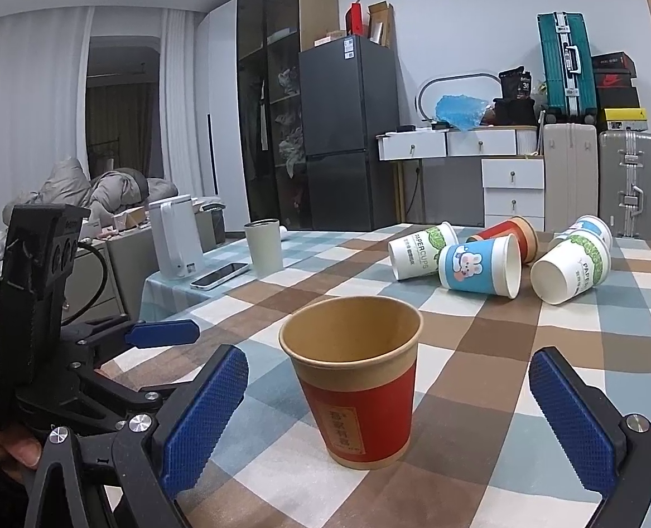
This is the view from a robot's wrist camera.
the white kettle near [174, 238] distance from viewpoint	87.0 cm.
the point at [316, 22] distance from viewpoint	210.9 cm.
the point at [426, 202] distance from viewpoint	227.3 cm.
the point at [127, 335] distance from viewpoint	22.1 cm.
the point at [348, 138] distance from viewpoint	202.0 cm.
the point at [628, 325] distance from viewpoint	22.7 cm.
